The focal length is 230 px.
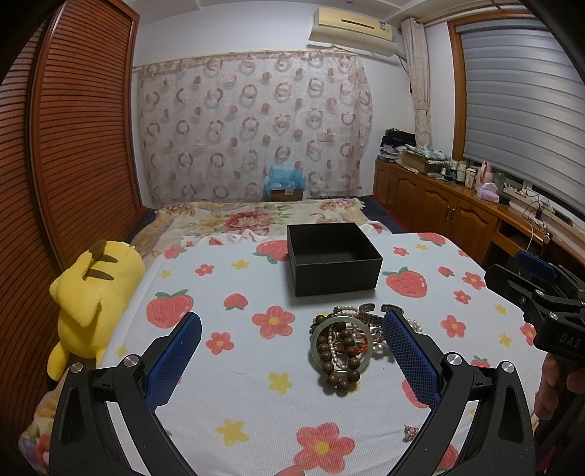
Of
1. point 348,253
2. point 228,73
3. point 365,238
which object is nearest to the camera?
point 365,238

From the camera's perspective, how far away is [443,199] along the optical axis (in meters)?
1.325

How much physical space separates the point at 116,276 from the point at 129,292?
6.0 cm

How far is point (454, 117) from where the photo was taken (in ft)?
4.471

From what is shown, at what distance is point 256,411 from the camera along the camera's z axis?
17.5 cm

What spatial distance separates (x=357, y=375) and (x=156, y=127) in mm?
2369

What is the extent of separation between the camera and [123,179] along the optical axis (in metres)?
0.913

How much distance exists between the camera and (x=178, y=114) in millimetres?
1626

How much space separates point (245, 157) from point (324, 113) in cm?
87.8

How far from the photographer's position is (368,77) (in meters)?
1.693

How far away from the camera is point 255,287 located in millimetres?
341

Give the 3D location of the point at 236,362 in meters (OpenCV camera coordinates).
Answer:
(-0.063, 0.128, 0.226)

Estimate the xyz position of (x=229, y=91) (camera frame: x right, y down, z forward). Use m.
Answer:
(-0.577, -1.443, 1.630)

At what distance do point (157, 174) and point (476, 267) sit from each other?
2439 millimetres

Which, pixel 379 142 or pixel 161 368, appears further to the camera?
pixel 379 142

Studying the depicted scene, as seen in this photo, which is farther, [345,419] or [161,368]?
[345,419]

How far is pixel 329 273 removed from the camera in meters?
0.304

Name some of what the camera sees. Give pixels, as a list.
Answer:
- open black box [333, 258]
- yellow plush toy [91, 289]
